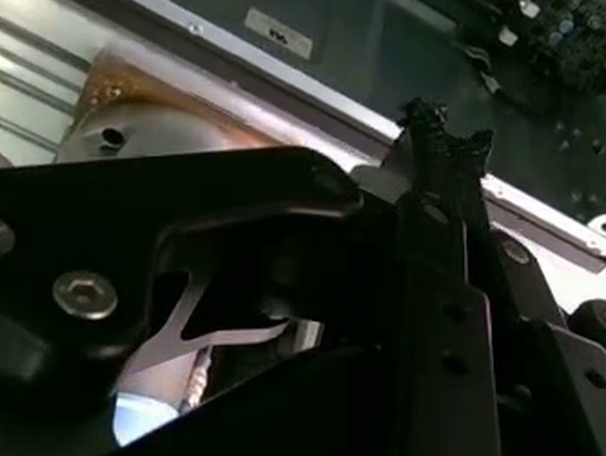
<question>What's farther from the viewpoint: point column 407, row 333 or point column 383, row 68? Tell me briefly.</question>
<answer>The more distant is point column 383, row 68.</answer>
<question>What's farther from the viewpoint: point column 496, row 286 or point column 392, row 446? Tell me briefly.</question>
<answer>The more distant is point column 496, row 286.</answer>
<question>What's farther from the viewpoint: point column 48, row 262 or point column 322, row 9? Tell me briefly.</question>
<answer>The more distant is point column 322, row 9.</answer>
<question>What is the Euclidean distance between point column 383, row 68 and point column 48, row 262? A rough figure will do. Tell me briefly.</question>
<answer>They're about 27 centimetres apart.</answer>
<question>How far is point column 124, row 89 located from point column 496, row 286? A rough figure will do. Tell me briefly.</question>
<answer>41 centimetres</answer>
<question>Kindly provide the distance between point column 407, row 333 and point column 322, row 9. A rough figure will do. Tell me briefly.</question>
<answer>It's about 28 centimetres.</answer>
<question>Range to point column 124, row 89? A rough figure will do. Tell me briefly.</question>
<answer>I'd estimate 49 centimetres.</answer>
